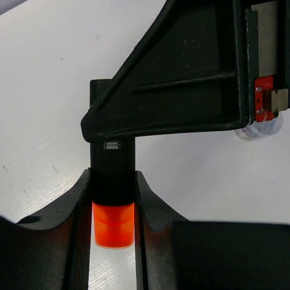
[request] whats the distance to the orange cap @ (112, 225) from the gripper fingers
Roughly is fine. Answer in a sentence.
[reply] The orange cap @ (112, 225) sits 0.03 meters from the gripper's fingertips.
